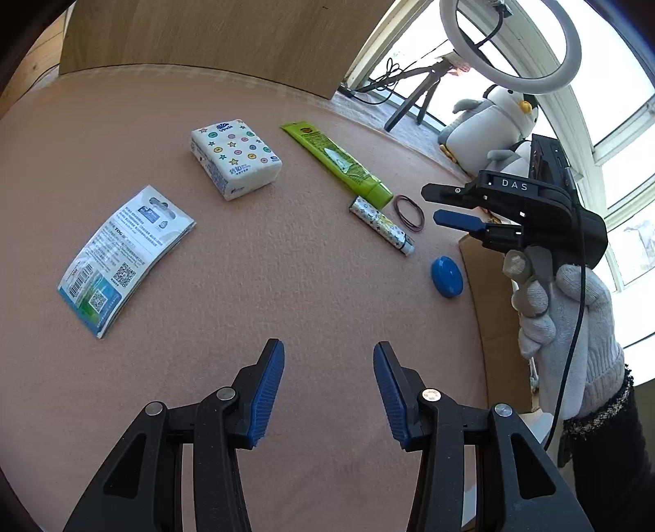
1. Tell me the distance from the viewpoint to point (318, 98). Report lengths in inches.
roughly 12.9 in
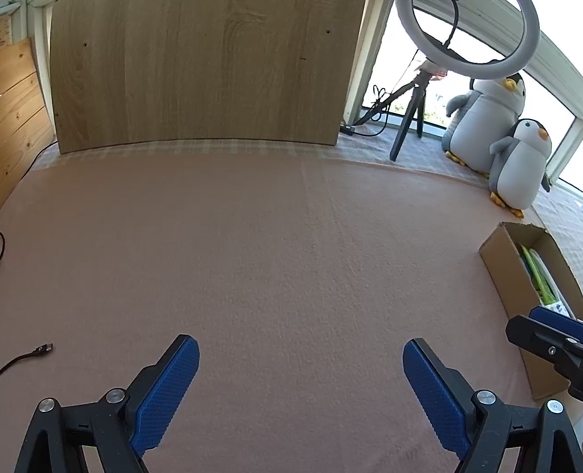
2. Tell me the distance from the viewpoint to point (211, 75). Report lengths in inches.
roughly 14.8 in
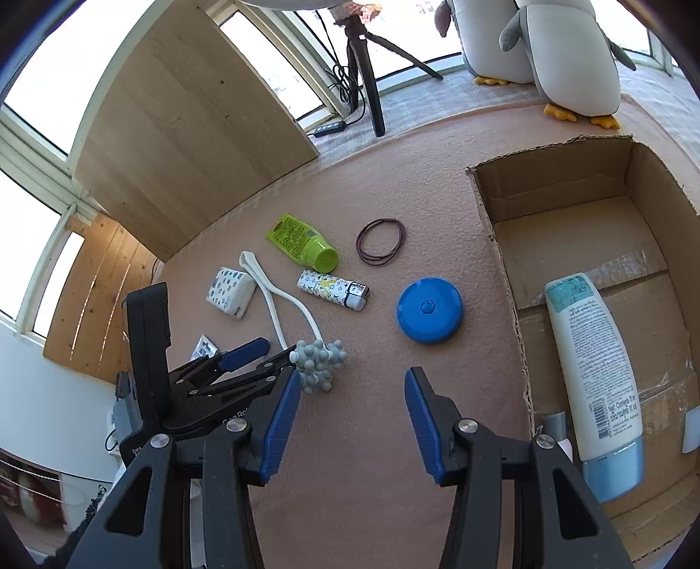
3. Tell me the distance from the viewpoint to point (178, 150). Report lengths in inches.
roughly 14.3 in
